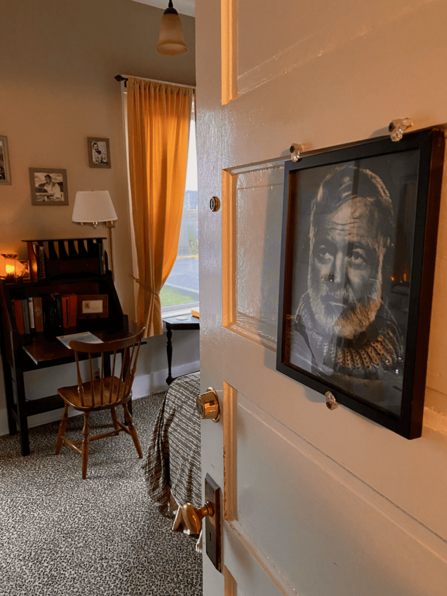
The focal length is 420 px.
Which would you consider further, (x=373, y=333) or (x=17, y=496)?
(x=17, y=496)

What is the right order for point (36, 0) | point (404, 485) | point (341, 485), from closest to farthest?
point (404, 485) → point (341, 485) → point (36, 0)

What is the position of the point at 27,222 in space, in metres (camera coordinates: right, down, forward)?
(-1.43, -0.55, 3.08)

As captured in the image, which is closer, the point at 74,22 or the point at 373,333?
the point at 373,333

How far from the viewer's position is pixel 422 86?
370 millimetres

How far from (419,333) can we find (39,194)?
322 centimetres

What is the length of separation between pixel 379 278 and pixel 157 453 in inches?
83.4

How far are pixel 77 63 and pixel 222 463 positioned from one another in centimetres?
329

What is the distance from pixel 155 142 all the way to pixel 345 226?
331cm

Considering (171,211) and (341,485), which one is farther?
(171,211)

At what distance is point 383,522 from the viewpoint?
467 mm

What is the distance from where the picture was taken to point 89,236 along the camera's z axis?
3.36 meters

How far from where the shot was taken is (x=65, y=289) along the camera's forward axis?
329 centimetres

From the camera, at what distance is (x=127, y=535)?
2172 mm

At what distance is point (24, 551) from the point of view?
207 centimetres

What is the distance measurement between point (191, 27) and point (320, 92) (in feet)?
12.6

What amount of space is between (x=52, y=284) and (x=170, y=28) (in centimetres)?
184

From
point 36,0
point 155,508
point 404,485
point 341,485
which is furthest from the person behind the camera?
point 36,0

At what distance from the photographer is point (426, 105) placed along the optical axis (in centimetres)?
37

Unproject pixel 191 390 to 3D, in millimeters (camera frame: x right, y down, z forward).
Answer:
(-162, 473, 2148)

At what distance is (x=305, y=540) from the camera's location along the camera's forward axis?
0.61 meters

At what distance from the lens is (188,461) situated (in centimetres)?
196

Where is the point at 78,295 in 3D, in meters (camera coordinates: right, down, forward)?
(-1.10, -0.02, 3.20)
